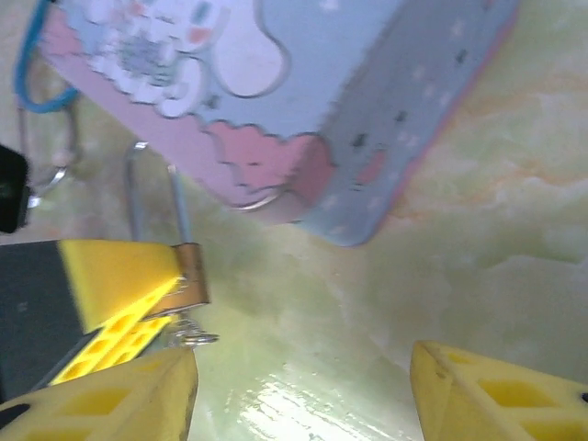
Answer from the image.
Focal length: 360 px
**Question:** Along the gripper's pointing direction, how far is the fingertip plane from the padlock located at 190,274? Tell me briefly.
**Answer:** The padlock located at 190,274: 52 mm.

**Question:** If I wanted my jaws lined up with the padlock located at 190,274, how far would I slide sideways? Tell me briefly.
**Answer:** Estimate: 44 mm left.

